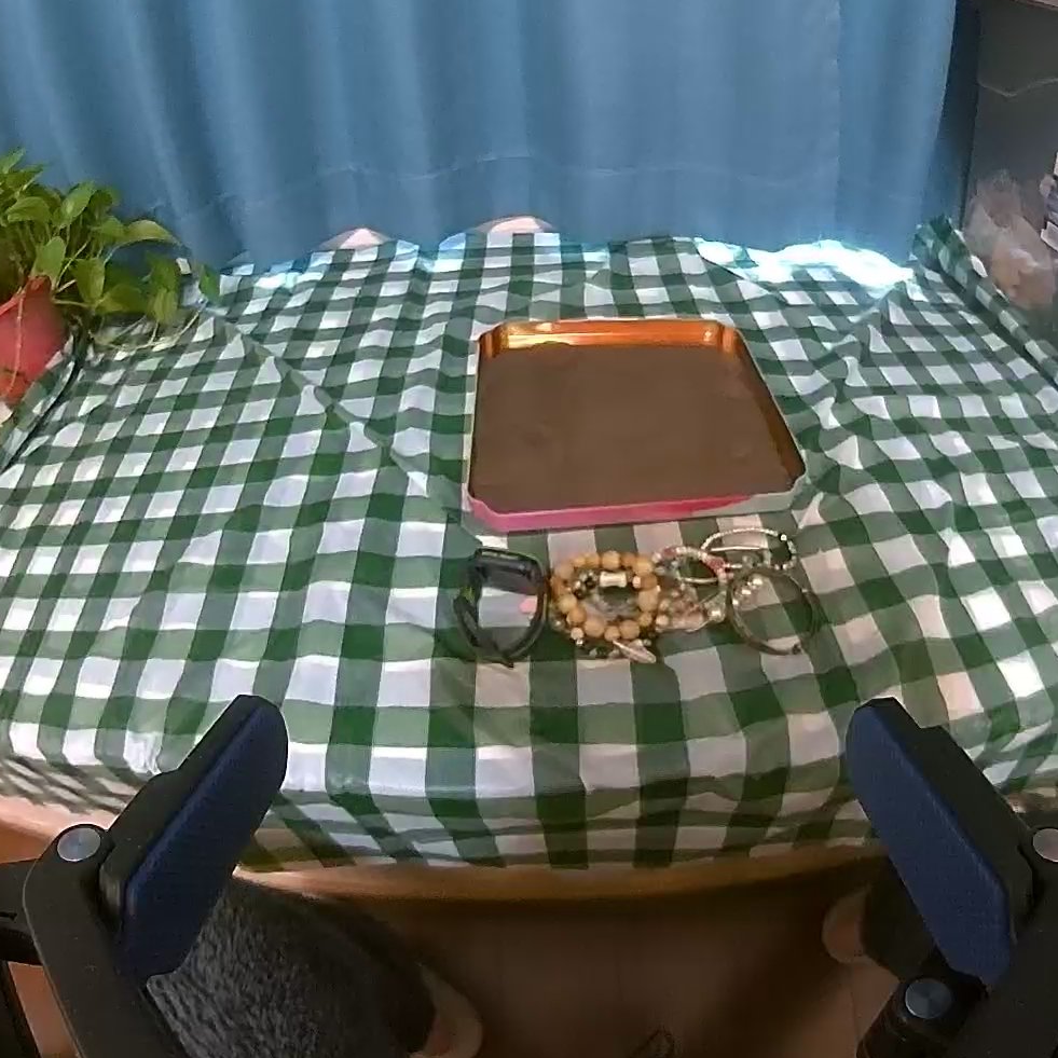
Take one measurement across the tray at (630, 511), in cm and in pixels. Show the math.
True size ≈ 25.9 cm
Edge pixels: (474, 430), (779, 413)
Size in the image = sqrt((779 - 474)^2 + (430 - 413)^2) = 305 px
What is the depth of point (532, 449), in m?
0.523
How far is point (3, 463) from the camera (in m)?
0.517
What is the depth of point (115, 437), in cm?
54.8
